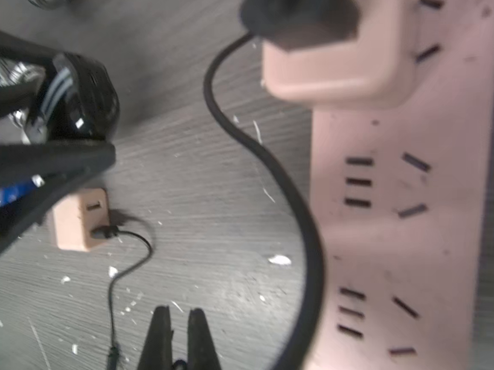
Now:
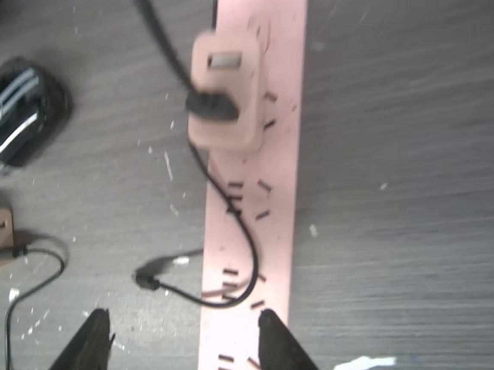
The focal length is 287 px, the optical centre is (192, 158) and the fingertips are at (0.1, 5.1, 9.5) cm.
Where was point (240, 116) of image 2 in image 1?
[363, 23]
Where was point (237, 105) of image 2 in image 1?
out of view
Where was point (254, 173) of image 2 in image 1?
[395, 142]
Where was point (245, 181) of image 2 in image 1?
[378, 156]
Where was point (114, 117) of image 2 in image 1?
[193, 82]
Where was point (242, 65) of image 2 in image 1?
out of view
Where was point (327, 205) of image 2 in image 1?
out of view
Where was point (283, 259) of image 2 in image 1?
[455, 288]
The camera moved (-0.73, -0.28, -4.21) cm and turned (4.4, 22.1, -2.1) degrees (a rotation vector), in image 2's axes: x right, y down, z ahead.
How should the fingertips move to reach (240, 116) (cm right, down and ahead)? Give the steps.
Same point in image 1: (363, 23)
Lens distortion: small
With the camera's turn undone = (363, 23) rotated by (-4.4, -22.1, 2.1) degrees = (237, 68)
Parallax in y = 68 − 116 = -48 px
Pixels from centre = 68 − 158 = -90 px
Depth = (focal length × move down − pixels from centre × move ahead) / parallax = (287 × (-0.28) − (-90) × (-4.21)) / (-48) = (-80.36 − 378.9) / (-48) = -459.26 / (-48) = 9.6 cm
Right of the camera = (x − centre x) × depth / focal length = (240 − 192) × 9.6 / 287 = 1.6 cm
Down from the camera = (y − centre y) × depth / focal length = (116 − 158) × 9.6 / 287 = -1.4 cm
Offset = (right, down, depth) − fingertips = (1.6, -1.4, 9.6) − (0.1, 5.1, 9.5) = (1.5, -6.5, 0.1) cm
Would closing now pinch that exact spot? no
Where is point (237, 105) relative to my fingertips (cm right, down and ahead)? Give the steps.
Same point in image 1: out of view, so can't triangulate
Estimated depth ≈ 10.5 cm
Right of the camera = (x − centre x) × depth / focal length = (237 − 192) × 10.5 / 287 = 1.6 cm
Down from the camera = (y − centre y) × depth / focal length = (105 − 158) × 10.5 / 287 = -1.9 cm
Offset = (right, down, depth) − fingertips = (1.6, -1.9, 10.5) − (0.1, 5.1, 9.5) = (1.5, -7.0, 1.0) cm
Would closing now pinch that exact spot? no
